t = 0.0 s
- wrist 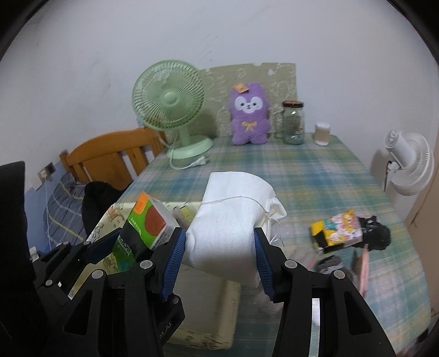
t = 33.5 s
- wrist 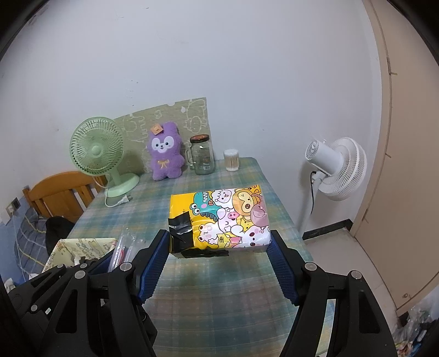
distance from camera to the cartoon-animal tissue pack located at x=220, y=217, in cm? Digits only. 12.0
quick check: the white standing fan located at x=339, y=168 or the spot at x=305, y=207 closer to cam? white standing fan located at x=339, y=168
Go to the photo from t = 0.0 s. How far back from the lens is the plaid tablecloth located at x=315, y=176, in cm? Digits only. 36.2
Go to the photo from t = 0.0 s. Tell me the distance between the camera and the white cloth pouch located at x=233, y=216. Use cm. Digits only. 12.1
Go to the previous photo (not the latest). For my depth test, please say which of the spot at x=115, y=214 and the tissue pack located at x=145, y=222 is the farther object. spot at x=115, y=214
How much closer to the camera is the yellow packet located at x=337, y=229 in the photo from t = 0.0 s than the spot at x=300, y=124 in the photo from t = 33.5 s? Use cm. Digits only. 47.5
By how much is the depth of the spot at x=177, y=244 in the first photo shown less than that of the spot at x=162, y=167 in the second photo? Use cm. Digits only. 51.7
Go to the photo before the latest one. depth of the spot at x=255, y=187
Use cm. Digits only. 13.8
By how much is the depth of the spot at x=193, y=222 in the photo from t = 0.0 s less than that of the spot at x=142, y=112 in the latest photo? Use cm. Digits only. 46.7
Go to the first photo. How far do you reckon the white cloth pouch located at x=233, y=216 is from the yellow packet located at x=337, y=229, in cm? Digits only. 18.2
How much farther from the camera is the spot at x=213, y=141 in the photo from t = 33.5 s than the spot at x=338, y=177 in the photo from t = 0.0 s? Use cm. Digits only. 35.5
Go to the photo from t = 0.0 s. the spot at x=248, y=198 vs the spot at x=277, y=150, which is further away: spot at x=277, y=150
